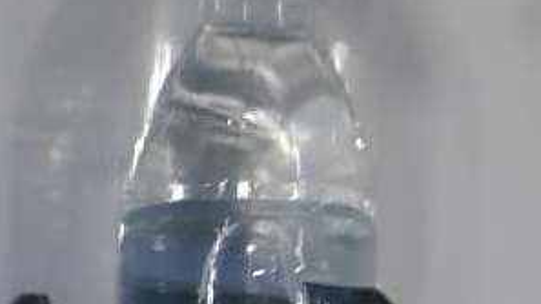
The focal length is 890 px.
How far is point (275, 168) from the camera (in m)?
0.20
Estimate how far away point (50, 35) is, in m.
0.24
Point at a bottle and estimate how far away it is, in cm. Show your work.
Pixel: (248, 237)
Edge pixels: (120, 255), (373, 265)
Size in pixels = sqrt((373 - 120)**2 + (265 - 255)**2) = 253 px
True size ~ 5.9 cm
Distance from the camera = focal length * true size / size in pixels = 890 * 5.9 / 253 = 20.8 cm
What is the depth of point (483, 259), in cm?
24.2
